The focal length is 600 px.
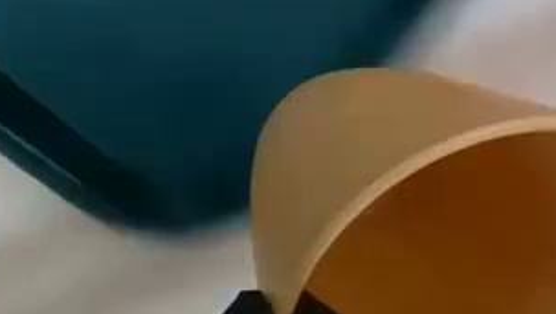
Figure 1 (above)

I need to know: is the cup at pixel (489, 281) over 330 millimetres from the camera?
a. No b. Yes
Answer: a.
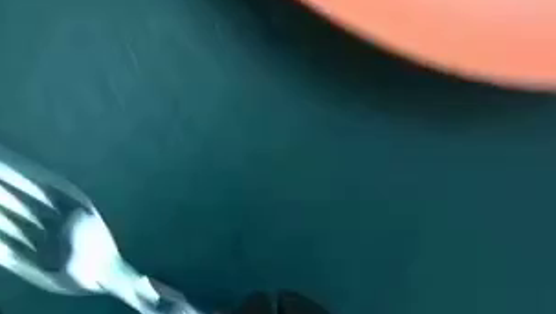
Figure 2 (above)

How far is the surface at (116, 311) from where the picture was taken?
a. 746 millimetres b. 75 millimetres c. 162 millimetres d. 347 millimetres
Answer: c.
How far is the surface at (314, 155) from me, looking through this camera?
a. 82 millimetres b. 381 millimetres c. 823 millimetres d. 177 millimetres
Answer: d.
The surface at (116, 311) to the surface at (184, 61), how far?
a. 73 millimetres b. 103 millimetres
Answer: a.
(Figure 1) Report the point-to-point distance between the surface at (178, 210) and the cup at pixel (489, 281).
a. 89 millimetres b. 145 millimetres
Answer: b.
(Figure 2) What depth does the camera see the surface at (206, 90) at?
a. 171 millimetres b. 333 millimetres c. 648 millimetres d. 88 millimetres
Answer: a.
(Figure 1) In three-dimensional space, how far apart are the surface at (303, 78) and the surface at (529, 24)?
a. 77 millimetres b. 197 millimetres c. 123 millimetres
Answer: c.
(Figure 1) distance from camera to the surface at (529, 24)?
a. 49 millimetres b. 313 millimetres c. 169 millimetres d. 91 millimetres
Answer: b.
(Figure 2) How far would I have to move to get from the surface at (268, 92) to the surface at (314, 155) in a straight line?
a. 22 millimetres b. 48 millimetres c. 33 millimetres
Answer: a.
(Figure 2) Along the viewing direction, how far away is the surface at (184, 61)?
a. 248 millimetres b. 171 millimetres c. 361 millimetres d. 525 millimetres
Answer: b.
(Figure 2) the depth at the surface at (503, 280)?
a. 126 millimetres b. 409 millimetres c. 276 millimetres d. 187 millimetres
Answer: d.
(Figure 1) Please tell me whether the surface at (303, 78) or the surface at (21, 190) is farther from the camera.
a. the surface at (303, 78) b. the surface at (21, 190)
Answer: a.
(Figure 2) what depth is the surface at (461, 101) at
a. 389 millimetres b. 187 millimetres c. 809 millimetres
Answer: b.
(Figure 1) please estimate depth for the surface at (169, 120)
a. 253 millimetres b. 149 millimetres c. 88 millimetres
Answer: a.
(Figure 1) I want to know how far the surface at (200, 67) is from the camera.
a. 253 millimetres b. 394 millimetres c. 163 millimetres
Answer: a.
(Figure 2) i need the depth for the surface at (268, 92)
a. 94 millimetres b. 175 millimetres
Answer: b.
